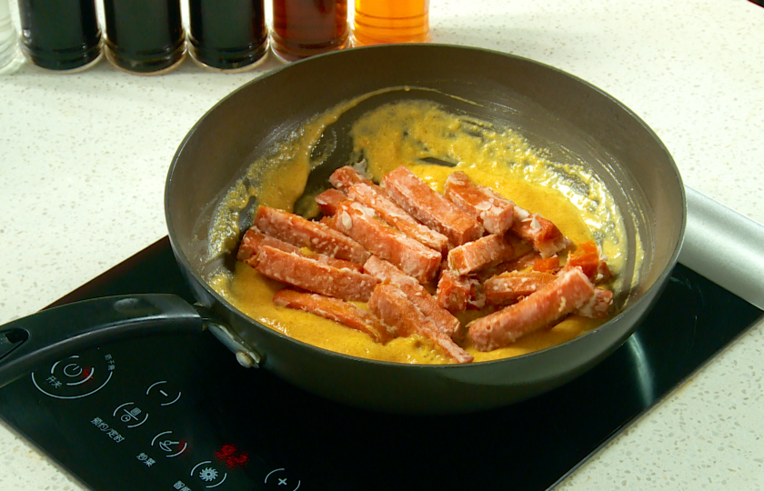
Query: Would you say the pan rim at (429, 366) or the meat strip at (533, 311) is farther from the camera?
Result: the meat strip
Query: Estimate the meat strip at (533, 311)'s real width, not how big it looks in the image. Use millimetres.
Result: 20 millimetres
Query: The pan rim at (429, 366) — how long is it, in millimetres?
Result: 267 millimetres
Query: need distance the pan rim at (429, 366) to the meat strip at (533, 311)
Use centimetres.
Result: 12.2 centimetres
